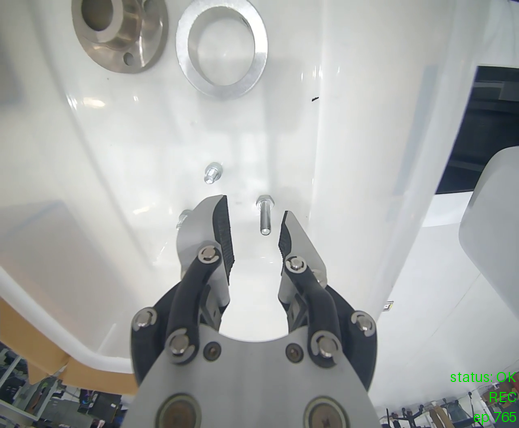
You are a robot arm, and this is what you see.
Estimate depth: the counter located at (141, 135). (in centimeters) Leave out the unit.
14.1
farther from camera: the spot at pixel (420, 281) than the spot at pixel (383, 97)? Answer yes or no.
Yes
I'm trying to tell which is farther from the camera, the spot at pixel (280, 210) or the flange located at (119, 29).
spot at pixel (280, 210)
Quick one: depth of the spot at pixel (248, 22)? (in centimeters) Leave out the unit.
9.6
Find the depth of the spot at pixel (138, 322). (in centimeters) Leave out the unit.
6.9
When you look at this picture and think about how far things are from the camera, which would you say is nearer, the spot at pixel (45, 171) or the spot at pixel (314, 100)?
spot at pixel (314, 100)
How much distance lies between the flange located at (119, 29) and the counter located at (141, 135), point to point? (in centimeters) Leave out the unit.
6.4
